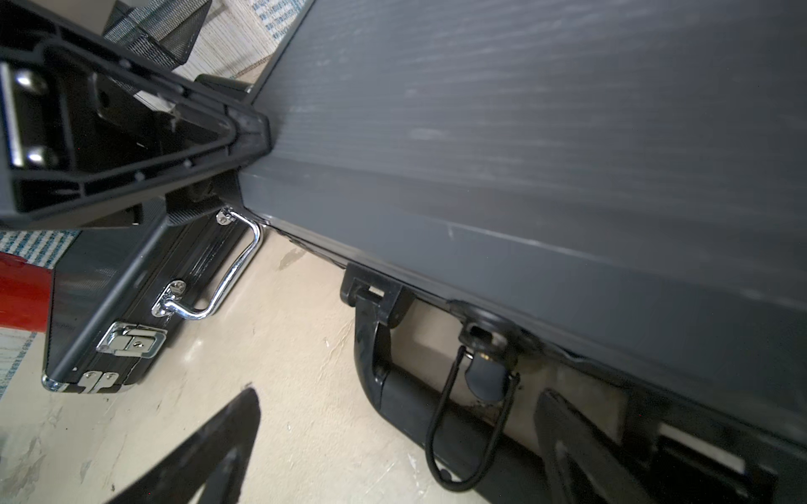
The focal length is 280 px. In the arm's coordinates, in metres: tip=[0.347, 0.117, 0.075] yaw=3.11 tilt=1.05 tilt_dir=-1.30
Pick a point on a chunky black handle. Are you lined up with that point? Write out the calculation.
Chunky black handle: at (368, 345)
Where the gripper would land if it went straight down: (440, 414)
Error right in the image: about -0.035 m
Error up in the image: about 0.030 m
Image right, in the arm's axes = (cos(yaw), sin(yaw)) = (cos(3.11), sin(3.11)) = (-1.000, 0.032)
Image up, in the arm's axes = (-sin(yaw), cos(yaw)) = (-0.032, -1.000)
Move = error right * image right + error up * image up = -0.035 * (-1.000, 0.032) + 0.030 * (-0.032, -1.000) = (0.034, -0.031) m
Goal = tip + move = (0.347, 0.117) + (0.034, -0.031) = (0.381, 0.086) m
Length of the move = sqrt(0.034^2 + (-0.031)^2) = 0.046 m
Lined up (within 0.02 m)? 0.046 >= 0.02, so no
